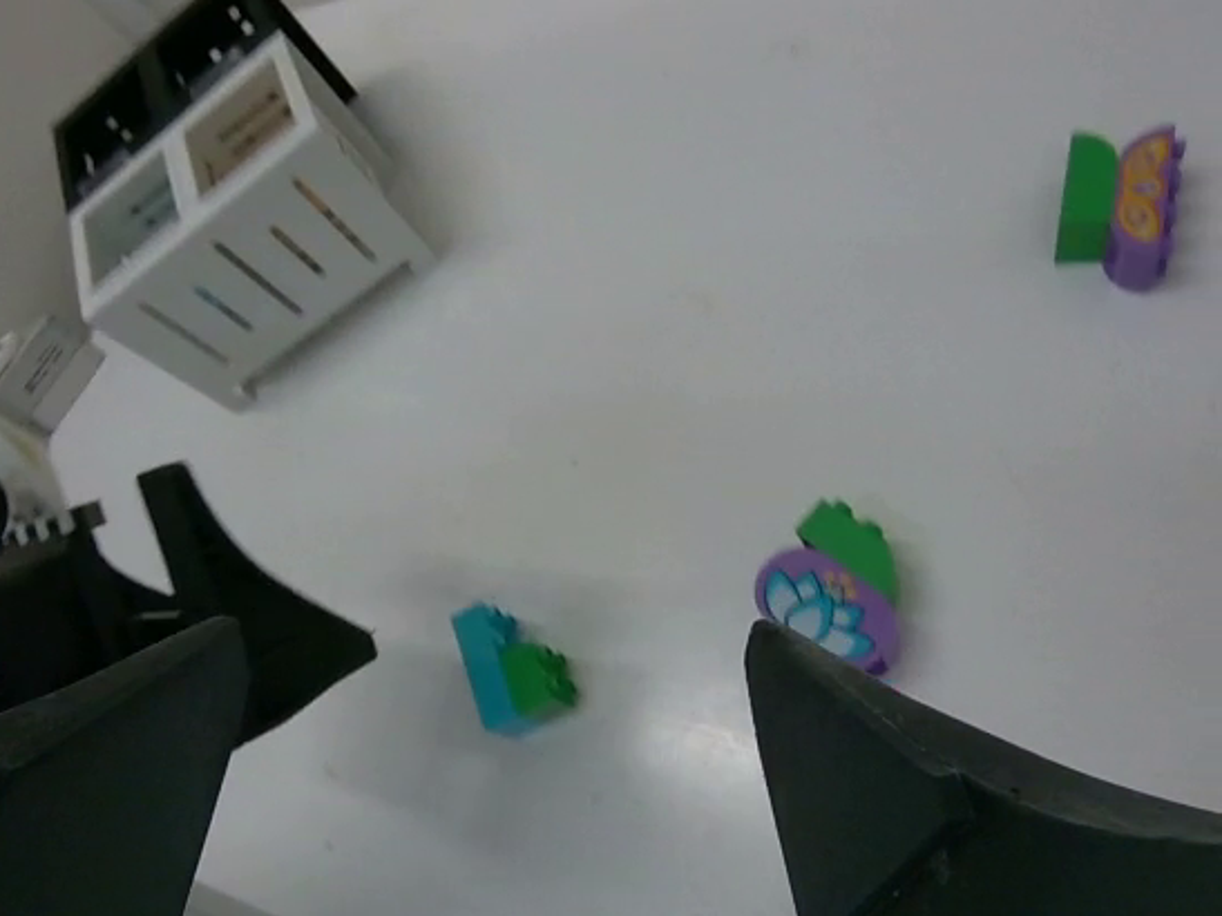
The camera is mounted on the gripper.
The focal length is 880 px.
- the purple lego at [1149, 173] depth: 0.365m.
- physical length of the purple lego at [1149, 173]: 0.067m.
